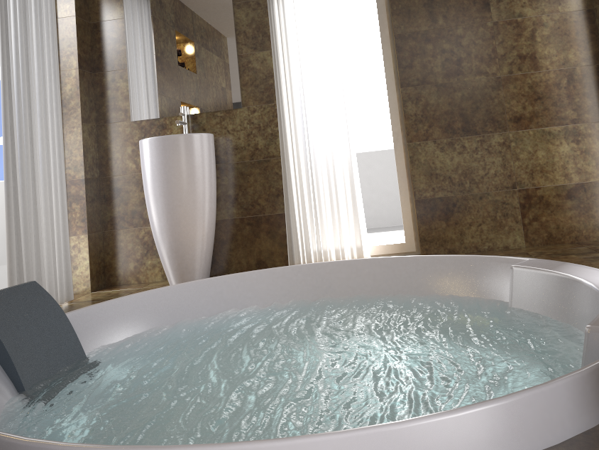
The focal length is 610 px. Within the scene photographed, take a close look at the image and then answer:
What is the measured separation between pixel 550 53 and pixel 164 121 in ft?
8.38

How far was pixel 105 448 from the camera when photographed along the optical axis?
99 cm

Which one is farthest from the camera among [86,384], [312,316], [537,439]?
[312,316]

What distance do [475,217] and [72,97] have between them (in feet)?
8.85

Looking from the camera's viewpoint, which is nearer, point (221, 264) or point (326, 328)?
point (326, 328)

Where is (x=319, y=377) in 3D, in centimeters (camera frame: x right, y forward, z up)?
(5, 161, -36)

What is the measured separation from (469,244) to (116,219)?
2299 mm

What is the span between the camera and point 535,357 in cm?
158

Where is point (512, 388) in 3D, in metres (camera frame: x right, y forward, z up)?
(0.46, 1.40, -0.34)

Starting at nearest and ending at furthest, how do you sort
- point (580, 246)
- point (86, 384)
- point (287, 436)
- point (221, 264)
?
1. point (287, 436)
2. point (86, 384)
3. point (580, 246)
4. point (221, 264)

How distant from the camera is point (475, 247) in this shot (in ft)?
12.7

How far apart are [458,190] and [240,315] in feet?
6.44

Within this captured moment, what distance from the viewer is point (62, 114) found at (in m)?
3.99

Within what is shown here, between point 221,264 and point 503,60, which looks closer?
point 503,60

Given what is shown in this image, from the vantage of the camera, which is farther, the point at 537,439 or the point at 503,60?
the point at 503,60

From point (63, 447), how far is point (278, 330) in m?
1.14

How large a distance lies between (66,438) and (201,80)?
2.95 m

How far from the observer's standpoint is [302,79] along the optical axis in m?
3.90

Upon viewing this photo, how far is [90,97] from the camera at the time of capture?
13.5 ft

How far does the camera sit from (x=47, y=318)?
2011mm

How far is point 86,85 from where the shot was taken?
4049 mm

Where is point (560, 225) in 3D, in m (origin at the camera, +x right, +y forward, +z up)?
(1.60, 3.79, 0.00)

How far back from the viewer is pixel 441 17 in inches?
148
